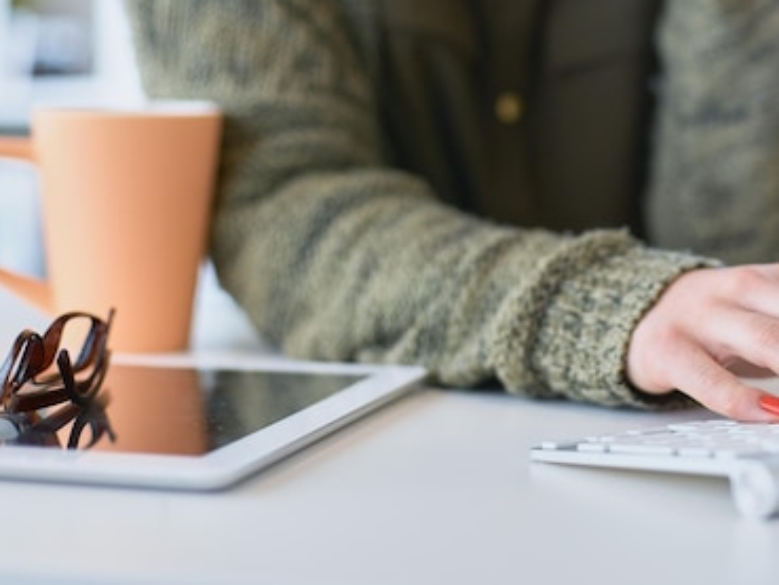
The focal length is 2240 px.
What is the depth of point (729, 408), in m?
1.00
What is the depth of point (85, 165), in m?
1.27
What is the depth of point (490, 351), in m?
1.12
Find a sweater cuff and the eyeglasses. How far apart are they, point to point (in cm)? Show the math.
Sweater cuff: at (606, 326), depth ≈ 109.1 cm
Eyeglasses: at (51, 389), depth ≈ 102.2 cm
Gap across the image ≈ 25.5 cm
Depth gap = 109.1 - 102.2 = 6.9 cm
Distance = √(gap across the image² + depth gap²) = √(25.5² + 6.9²) = 26.4 cm
